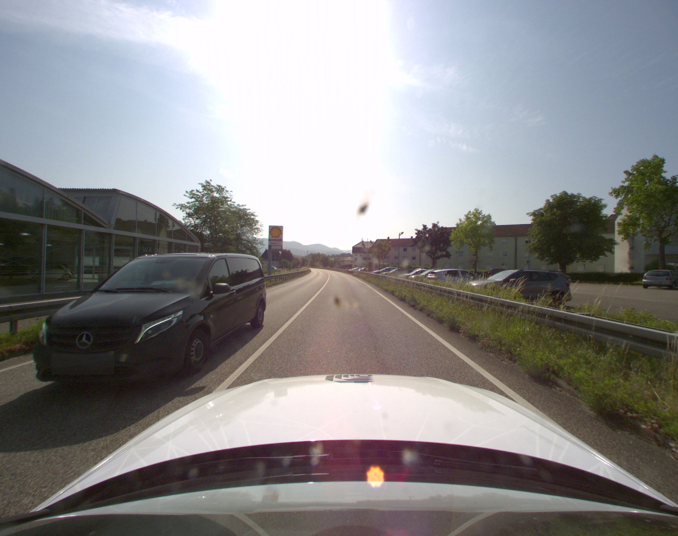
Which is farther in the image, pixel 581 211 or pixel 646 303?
pixel 581 211

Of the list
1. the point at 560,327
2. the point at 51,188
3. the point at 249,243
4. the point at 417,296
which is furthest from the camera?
the point at 249,243

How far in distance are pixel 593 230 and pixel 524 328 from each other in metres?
47.5

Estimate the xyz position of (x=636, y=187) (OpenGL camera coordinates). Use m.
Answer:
(25.37, 6.79, -23.96)

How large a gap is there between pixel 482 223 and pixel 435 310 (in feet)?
122

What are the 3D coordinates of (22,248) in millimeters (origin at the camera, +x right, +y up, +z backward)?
(-33506, 2024, -31175)

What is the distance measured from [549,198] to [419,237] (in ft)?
63.1

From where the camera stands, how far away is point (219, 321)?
203 inches

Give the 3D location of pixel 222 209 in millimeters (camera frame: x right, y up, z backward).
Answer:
(-24069, 11978, -60017)

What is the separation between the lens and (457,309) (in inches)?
298

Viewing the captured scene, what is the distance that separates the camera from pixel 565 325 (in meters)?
4.32

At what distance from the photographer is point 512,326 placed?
4892mm

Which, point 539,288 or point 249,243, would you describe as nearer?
point 539,288

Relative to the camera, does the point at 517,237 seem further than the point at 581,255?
Yes

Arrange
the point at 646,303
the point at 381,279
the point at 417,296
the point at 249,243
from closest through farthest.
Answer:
the point at 417,296, the point at 646,303, the point at 381,279, the point at 249,243

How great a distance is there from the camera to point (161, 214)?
23698mm

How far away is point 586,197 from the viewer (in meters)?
39.4

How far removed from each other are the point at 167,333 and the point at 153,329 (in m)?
0.86

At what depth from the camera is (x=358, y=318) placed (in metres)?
8.52

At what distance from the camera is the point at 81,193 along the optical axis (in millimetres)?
19796

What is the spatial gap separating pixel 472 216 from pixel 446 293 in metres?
39.2

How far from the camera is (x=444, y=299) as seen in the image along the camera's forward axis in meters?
8.44

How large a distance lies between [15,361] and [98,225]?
17.1 meters
